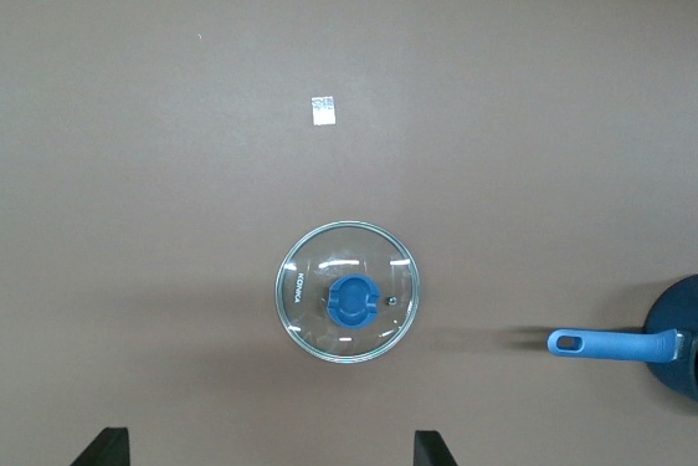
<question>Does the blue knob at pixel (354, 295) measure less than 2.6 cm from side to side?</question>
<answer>nope</answer>
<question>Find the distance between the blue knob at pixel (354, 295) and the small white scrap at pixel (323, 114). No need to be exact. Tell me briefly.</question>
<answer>Estimated: 21 cm.</answer>
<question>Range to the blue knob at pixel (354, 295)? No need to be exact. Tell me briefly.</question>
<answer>Approximately 54 cm.</answer>
